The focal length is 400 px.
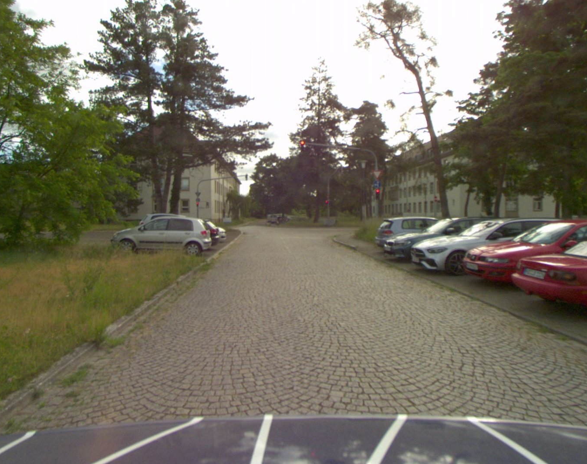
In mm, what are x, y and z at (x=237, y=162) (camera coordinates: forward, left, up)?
(31603, 4580, 5614)

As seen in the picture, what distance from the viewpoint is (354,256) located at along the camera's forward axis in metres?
16.7

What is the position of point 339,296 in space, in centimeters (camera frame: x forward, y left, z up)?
(823, -92, -131)

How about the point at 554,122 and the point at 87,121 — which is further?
the point at 554,122

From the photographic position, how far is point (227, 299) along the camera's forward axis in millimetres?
7853

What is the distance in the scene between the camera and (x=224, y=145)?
103 ft

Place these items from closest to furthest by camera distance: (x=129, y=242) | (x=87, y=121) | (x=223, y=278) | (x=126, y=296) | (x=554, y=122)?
(x=126, y=296) → (x=223, y=278) → (x=87, y=121) → (x=129, y=242) → (x=554, y=122)

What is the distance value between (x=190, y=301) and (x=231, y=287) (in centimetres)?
146

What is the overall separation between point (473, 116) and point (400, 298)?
3762 centimetres

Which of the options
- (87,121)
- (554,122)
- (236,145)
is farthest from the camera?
(236,145)

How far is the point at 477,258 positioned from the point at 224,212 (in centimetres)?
7094

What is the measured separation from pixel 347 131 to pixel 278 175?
587 inches

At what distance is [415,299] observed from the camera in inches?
325

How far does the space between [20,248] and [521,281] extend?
45.1 feet

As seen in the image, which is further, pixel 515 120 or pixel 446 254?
pixel 515 120

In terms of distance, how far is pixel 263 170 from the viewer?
70546 mm

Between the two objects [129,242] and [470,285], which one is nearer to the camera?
[470,285]

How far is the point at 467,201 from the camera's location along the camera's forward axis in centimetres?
6547

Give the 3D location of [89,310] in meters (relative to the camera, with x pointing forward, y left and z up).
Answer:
(5.81, 3.07, -1.17)

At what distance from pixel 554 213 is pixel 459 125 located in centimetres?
3598

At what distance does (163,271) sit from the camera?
10.5 metres

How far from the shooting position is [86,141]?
39.8 ft

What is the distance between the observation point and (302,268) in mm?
12217
